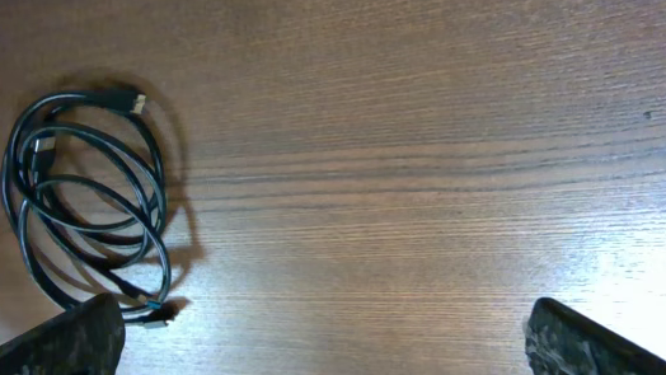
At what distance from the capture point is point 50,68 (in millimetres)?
274

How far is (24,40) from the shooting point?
272mm

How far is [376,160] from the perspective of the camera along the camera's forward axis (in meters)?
0.24

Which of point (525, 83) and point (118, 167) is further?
point (118, 167)

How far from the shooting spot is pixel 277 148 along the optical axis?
255mm

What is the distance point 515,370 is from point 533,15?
21.3 centimetres

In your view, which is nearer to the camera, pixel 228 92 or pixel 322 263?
pixel 228 92

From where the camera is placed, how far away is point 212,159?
0.27m

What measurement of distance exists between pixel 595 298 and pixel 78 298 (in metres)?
0.38

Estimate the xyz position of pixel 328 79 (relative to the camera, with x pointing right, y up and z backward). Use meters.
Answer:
(-0.003, 0.062, -0.234)

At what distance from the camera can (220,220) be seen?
282 millimetres

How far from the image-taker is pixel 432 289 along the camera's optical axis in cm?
26.2

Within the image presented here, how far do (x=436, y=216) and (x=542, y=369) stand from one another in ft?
0.51

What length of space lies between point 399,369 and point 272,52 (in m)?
0.23

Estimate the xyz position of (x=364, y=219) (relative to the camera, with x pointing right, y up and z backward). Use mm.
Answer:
(19, -19, -257)

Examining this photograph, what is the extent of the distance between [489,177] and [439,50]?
75 millimetres

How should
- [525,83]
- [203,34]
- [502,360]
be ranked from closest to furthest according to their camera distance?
[525,83], [203,34], [502,360]

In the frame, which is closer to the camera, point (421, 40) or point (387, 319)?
point (421, 40)

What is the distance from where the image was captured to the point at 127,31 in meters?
0.25

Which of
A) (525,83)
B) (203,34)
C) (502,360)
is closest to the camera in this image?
(525,83)

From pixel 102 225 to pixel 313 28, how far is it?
0.21 meters

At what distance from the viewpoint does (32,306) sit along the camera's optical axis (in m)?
0.36

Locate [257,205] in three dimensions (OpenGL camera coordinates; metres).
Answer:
(-0.050, -0.012, -0.272)
